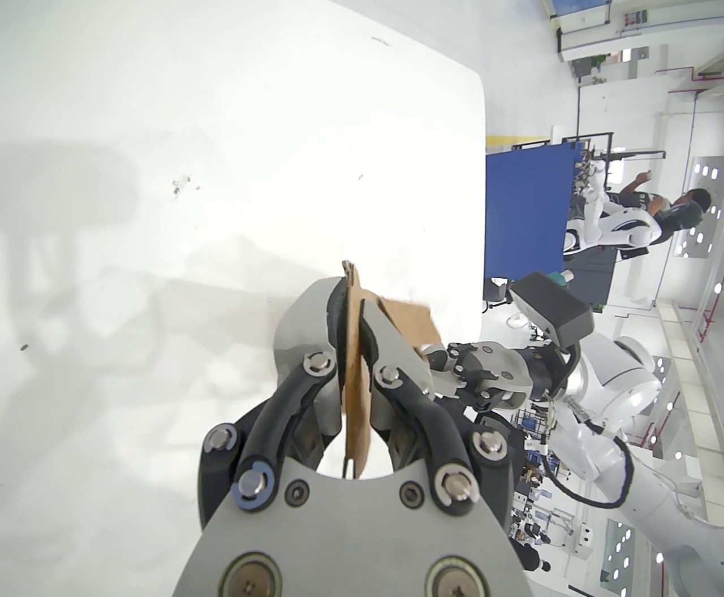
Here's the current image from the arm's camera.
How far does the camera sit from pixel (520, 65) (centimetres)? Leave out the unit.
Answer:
297.9
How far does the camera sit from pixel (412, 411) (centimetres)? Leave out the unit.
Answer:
7.5
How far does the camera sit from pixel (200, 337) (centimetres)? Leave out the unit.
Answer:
18.0
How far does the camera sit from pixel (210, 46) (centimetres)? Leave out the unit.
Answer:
15.4
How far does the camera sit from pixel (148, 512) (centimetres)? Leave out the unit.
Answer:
16.7
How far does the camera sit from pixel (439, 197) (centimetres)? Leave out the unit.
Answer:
42.3
